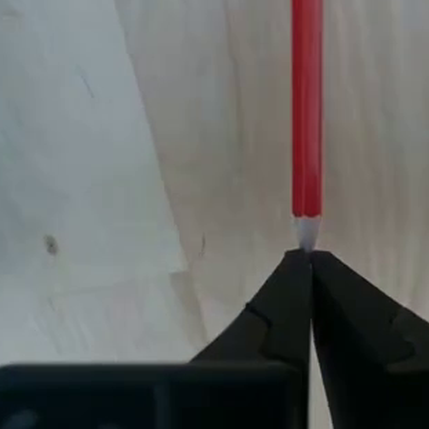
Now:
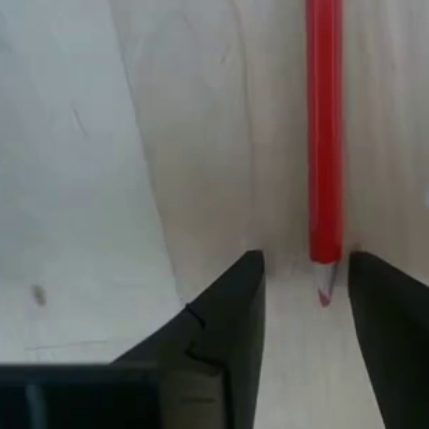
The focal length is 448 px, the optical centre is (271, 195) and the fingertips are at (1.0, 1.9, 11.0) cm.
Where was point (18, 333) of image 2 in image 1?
[35, 283]
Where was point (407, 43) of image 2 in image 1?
out of view
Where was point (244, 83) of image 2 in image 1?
[229, 39]
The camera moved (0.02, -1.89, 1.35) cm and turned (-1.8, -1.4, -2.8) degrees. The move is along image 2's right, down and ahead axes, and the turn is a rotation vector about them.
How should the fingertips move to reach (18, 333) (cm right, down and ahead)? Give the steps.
Match in image 1: (35, 283)
Lens distortion: small
With the camera's turn undone = (35, 283) rotated by (1.8, 1.4, 2.8) degrees = (46, 256)
Disparity in y = 256 − 333 = -77 px
Pixels from centre = 256 − 195 = 61 px
Depth = (focal length × move down − pixels from centre × move ahead) / disparity = (448 × (-1.89) − 61 × 1.35) / (-77) = (-846.72 − 82.35) / (-77) = -929.07 / (-77) = 12.1 cm
Right of the camera = (x − centre x) × depth / focal length = (18 − 271) × 12.1 / 448 = -6.8 cm
Down from the camera = (y − centre y) × depth / focal length = (333 − 195) × 12.1 / 448 = 3.7 cm
Offset = (right, down, depth) − fingertips = (-6.8, 3.7, 12.1) − (1.0, 1.9, 11.0) = (-7.8, 1.8, 1.1) cm
Between the fingers? no
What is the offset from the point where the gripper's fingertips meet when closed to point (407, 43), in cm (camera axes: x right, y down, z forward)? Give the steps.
Match in image 1: out of view, so can't triangulate
Depth ≈ 9.3 cm
Right of the camera = (x − centre x) × depth / focal length = (407 − 271) × 9.3 / 448 = 2.8 cm
Down from the camera = (y − centre y) × depth / focal length = (43 − 195) × 9.3 / 448 = -3.2 cm
Offset = (right, down, depth) − fingertips = (2.8, -3.2, 9.3) − (1.0, 1.9, 11.0) = (1.8, -5.1, -1.7) cm
Between the fingers? no
